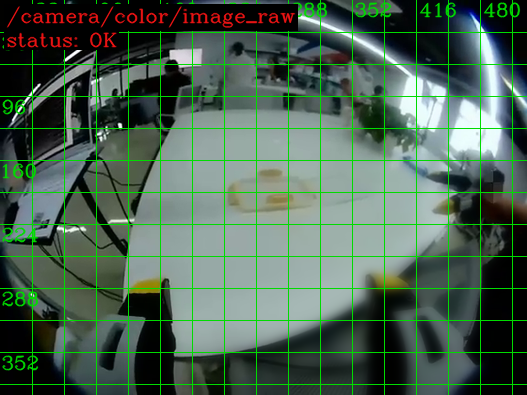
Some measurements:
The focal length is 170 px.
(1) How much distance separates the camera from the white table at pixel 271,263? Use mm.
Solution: 277
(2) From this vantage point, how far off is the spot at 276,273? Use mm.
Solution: 263
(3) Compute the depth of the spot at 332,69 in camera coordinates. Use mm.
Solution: 3699
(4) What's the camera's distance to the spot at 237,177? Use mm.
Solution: 450
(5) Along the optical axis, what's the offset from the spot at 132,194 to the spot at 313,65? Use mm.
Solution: 2409
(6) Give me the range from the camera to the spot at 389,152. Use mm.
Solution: 749
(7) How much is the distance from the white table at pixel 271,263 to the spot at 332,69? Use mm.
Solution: 5388
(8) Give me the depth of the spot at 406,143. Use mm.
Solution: 720
